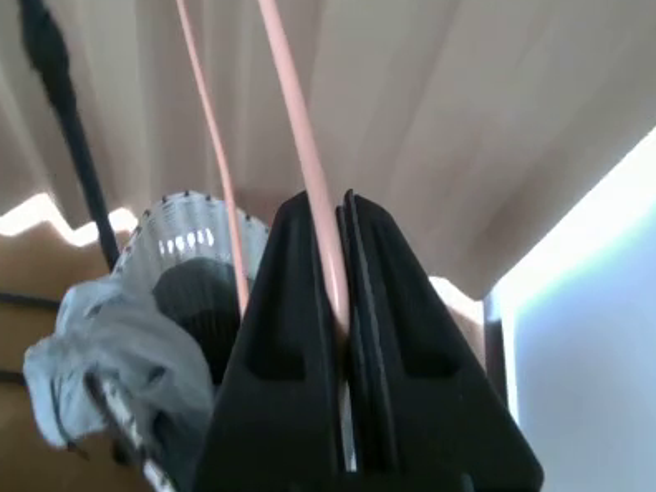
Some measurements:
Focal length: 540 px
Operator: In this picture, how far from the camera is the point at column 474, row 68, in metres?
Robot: Approximately 0.808 metres.
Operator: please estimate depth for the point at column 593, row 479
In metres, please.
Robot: Close to 0.820 metres.
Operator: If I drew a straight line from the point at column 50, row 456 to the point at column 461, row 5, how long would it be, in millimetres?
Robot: It's about 972 millimetres.
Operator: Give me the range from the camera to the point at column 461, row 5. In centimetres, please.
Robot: The depth is 70.8 centimetres.
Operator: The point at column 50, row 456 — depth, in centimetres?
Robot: I'd estimate 90.6 centimetres.
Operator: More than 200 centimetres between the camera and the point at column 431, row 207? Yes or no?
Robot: No
